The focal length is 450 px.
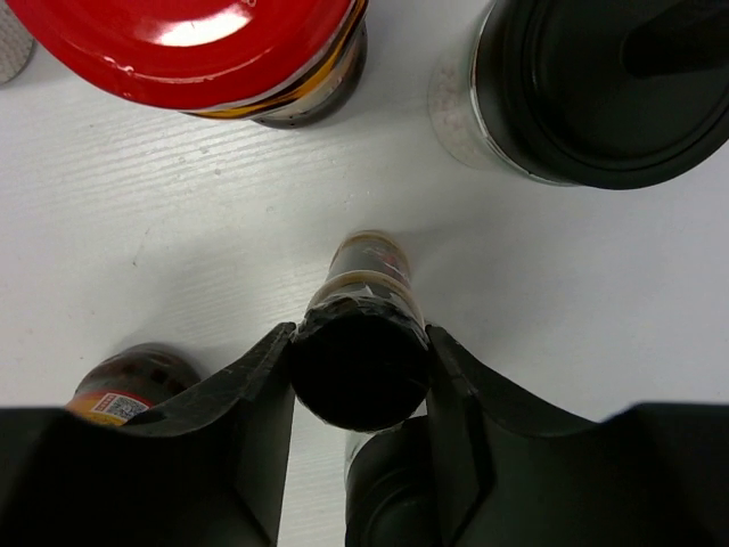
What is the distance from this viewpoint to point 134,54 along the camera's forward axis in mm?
75

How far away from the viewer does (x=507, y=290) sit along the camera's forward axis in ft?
0.75

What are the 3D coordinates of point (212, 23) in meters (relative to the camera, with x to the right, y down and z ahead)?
(-0.025, -0.041, 0.074)

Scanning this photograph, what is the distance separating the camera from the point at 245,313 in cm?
23.0

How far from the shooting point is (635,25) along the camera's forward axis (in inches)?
3.68

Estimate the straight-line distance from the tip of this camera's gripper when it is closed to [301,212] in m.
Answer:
0.09

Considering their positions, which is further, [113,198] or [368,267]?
[113,198]

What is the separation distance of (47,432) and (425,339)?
99mm

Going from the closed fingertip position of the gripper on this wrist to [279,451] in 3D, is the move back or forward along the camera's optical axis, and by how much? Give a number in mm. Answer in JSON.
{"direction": "back", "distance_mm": 38}

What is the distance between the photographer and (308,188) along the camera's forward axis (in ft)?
0.70

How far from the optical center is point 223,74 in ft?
0.25

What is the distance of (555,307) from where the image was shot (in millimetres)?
230

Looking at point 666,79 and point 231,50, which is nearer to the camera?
point 231,50

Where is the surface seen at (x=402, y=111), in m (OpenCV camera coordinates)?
(0.019, -0.073, 0.203)

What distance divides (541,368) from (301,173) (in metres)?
0.16

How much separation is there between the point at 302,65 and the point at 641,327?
231 millimetres

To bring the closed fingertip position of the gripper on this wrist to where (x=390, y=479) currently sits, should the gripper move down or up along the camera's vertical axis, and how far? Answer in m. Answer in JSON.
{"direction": "down", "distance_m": 0.041}

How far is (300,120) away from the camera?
0.18m

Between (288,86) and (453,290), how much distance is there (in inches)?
6.31

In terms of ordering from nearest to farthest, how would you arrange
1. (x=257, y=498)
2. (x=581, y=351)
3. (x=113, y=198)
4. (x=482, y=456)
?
(x=482, y=456) → (x=257, y=498) → (x=113, y=198) → (x=581, y=351)

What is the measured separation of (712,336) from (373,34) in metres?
0.23

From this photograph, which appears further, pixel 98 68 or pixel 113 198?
pixel 113 198

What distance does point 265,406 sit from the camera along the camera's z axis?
0.316 ft

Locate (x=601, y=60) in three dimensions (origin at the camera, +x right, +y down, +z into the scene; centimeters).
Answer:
(5.2, -4.6, 9.7)

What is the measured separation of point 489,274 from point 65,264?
0.696 feet

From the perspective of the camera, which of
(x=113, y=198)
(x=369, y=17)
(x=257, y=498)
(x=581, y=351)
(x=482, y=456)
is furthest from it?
(x=581, y=351)

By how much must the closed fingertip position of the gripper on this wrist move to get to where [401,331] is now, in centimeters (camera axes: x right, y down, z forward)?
(1.1, -0.5, -2.8)
